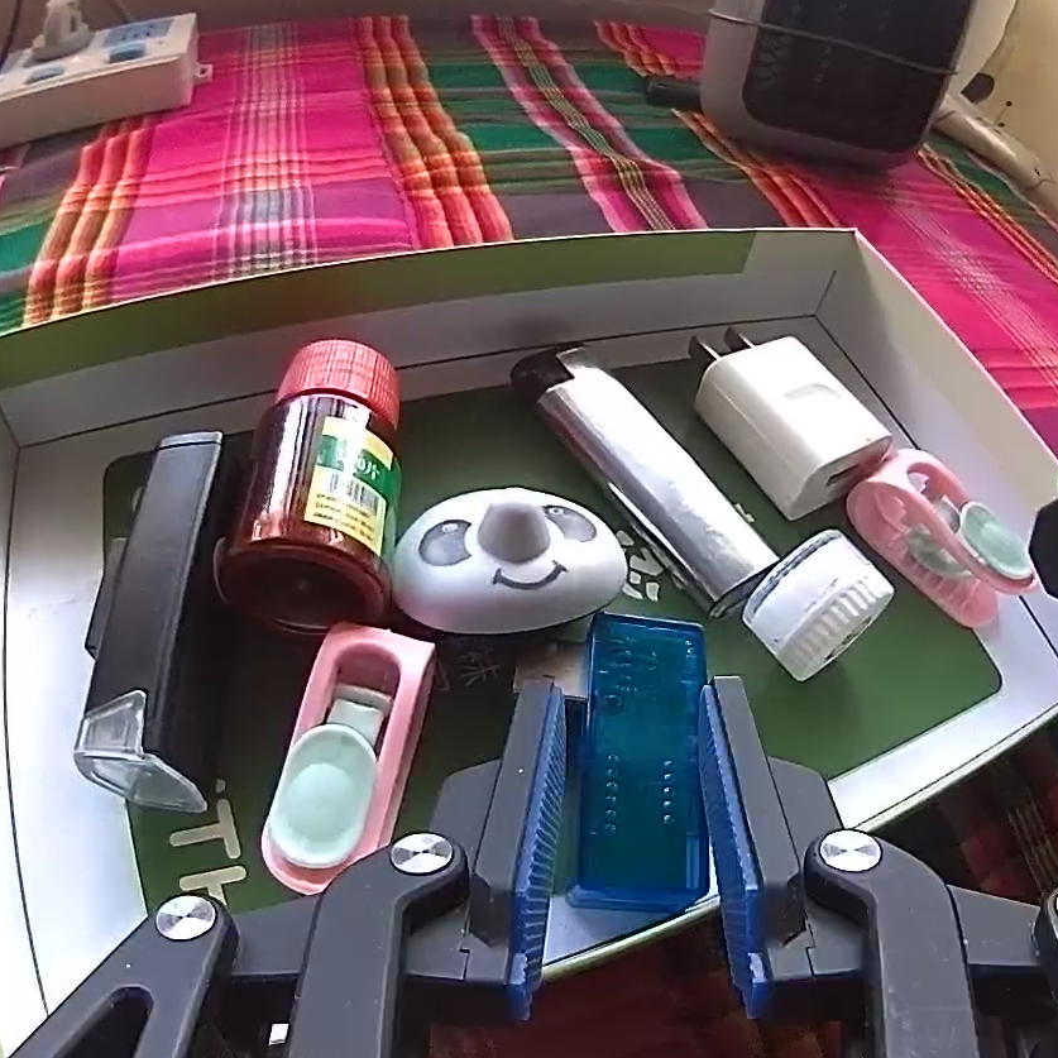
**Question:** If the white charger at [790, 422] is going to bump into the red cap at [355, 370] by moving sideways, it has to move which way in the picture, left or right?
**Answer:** left

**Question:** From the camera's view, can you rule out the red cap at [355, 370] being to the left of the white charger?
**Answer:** no

